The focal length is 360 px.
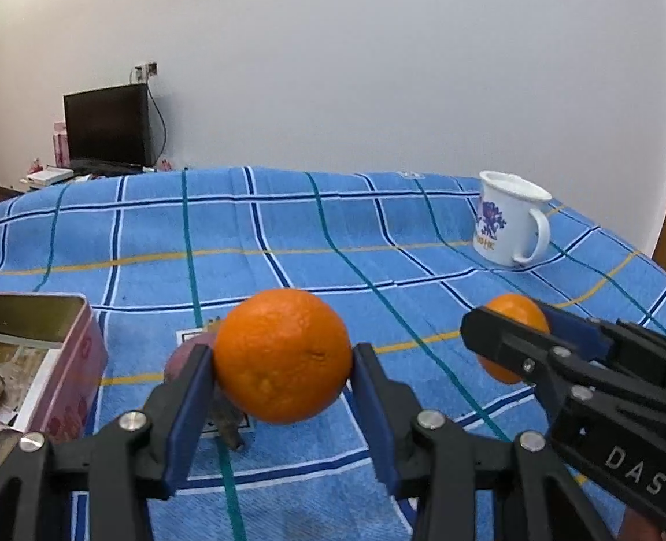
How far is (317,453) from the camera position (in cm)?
17.0

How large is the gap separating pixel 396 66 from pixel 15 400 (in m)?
1.428

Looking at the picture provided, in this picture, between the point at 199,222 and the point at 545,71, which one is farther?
the point at 545,71

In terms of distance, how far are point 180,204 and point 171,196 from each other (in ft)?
0.053

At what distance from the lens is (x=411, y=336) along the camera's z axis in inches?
10.59

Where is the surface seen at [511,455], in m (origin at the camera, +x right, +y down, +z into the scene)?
(0.045, 0.045, 0.070)

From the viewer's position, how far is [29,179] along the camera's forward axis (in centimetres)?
159.4

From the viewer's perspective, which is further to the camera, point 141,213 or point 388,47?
point 388,47

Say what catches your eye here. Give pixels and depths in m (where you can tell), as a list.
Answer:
- open tin box (84,331): 0.170 m
- blue checked cloth (304,244): 0.388 m
- purple fruit (182,360)
- white mug (512,221): 0.380 m
- large orange (284,355): 0.101 m

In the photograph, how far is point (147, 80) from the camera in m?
1.470

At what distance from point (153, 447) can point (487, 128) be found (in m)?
1.409

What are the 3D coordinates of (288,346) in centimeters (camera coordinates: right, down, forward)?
(-1.3, 2.2, 10.2)

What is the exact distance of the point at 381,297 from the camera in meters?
0.314

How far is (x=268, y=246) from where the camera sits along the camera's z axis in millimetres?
371

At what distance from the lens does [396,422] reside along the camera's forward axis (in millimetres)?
82

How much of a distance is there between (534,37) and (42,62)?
10.118 feet

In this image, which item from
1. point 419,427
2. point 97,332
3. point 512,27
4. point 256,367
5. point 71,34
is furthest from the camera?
point 71,34

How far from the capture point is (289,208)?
40.6 centimetres
